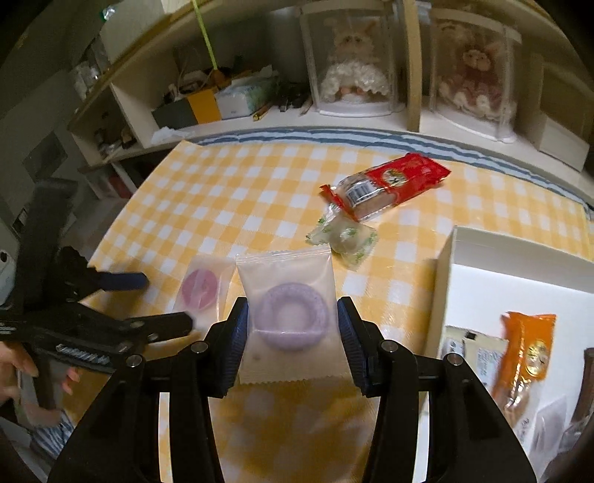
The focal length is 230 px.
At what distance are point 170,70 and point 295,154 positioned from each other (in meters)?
0.616

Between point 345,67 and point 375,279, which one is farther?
point 345,67

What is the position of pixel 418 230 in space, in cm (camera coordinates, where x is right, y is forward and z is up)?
(11.6, 18.8, 1.2)

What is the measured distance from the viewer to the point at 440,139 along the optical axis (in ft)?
0.804

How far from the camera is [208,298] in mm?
196

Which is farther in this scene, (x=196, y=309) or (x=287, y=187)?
(x=287, y=187)

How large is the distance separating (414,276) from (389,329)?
0.162 ft

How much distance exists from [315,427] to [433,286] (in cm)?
14.2

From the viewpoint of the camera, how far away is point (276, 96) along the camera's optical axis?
0.456 m

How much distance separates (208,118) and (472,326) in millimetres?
602

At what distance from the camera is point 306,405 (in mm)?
134

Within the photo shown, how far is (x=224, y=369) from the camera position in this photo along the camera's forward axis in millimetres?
69

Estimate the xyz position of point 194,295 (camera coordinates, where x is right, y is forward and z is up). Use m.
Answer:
(-0.093, 0.201, -0.049)

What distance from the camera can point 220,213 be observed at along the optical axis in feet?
0.828

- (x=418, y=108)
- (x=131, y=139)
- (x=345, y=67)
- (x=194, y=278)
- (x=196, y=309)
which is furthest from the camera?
(x=131, y=139)

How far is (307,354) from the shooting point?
10.1 cm

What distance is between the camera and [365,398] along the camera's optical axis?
12.8cm

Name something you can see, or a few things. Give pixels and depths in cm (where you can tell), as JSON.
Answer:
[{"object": "white box", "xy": [483, 238], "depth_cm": 13.1}, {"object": "red snack packet", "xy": [386, 184], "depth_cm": 19.3}, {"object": "orange packet", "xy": [529, 357]}]
